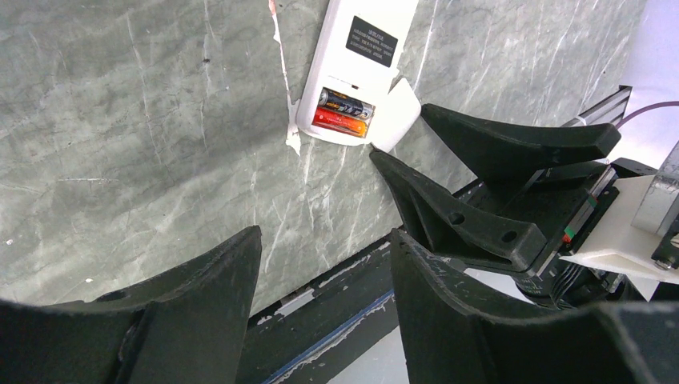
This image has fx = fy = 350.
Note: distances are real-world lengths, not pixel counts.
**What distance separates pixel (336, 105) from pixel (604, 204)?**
approx. 6.0in

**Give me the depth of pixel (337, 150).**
approx. 9.1in

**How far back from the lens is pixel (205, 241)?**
approx. 7.7in

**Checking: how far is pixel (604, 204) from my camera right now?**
approx. 7.0in

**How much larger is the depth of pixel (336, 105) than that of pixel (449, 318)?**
approx. 5.1in

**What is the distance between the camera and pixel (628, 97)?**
approx. 23.6in

